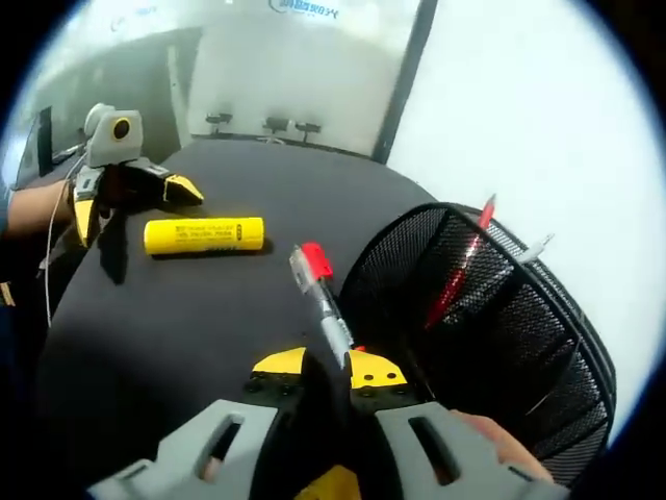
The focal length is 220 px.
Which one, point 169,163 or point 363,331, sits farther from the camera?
point 169,163

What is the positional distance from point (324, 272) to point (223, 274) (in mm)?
85

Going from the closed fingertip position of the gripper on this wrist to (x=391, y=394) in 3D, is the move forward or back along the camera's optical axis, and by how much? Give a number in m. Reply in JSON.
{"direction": "back", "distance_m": 0.063}

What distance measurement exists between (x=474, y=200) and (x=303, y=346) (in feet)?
1.764

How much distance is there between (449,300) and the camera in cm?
16.3

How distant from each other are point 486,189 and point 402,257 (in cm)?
44.2

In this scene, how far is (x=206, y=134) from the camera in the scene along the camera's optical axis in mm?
612

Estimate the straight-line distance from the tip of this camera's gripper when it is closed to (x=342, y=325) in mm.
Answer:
22

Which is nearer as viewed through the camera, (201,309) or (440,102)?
(201,309)

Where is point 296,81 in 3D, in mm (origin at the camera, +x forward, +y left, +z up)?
(572, 115, 558)

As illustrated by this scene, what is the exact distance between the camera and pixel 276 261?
0.195 meters

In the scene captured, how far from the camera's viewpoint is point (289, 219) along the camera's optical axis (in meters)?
0.264

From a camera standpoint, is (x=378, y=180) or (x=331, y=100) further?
(x=331, y=100)

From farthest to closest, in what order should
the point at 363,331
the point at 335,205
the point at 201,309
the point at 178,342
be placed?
the point at 335,205 > the point at 363,331 > the point at 201,309 > the point at 178,342

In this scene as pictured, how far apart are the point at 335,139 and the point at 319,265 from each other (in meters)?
0.700

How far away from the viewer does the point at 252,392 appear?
0.064 meters

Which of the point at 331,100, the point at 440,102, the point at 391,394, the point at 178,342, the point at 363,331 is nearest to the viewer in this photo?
the point at 391,394

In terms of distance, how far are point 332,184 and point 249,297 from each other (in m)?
0.310

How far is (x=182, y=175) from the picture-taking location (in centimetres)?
29.7

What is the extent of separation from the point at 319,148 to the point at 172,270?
2.399 feet

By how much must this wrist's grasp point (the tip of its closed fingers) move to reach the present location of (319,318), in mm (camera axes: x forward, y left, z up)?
(30, 19, 4)

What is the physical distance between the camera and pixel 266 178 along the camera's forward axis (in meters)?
0.359

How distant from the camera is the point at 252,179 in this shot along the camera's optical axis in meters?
0.341

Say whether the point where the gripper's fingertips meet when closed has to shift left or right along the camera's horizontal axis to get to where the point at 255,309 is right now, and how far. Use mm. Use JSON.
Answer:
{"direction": "left", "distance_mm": 65}

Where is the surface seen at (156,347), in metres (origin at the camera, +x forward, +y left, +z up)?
(0.096, 0.109, -0.062)

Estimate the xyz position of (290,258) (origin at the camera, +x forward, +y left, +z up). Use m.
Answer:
(0.202, 0.037, -0.009)

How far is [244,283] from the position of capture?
16.4cm
